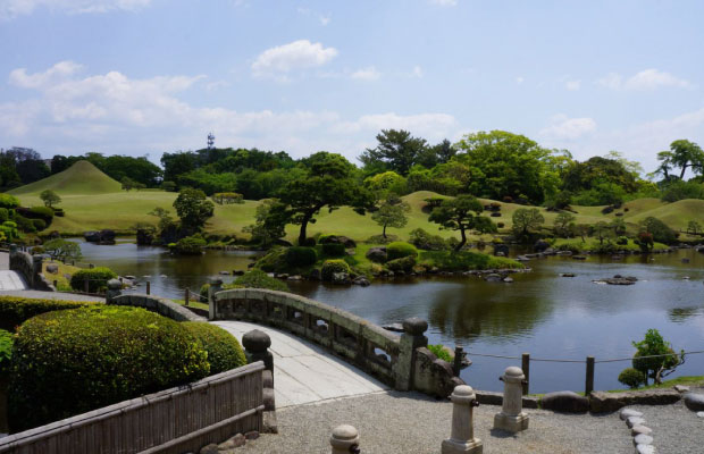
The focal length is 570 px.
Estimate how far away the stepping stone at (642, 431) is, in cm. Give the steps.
Endpoints: (631, 430), (651, 430)
True size: about 35.6 cm
Apparent size = 651 - 631 = 20 px
Distance from the camera = focal length * true size / apparent size = 570 * 35.6 / 20 = 1014.6 cm
